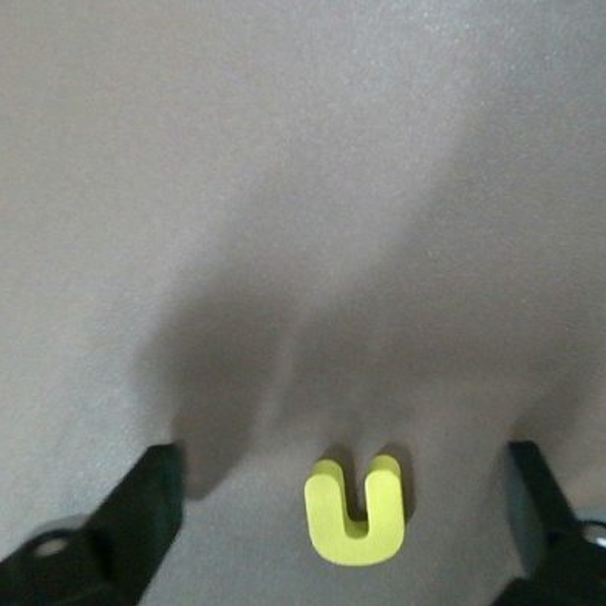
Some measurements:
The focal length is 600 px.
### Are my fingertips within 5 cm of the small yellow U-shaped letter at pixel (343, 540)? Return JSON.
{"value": true}

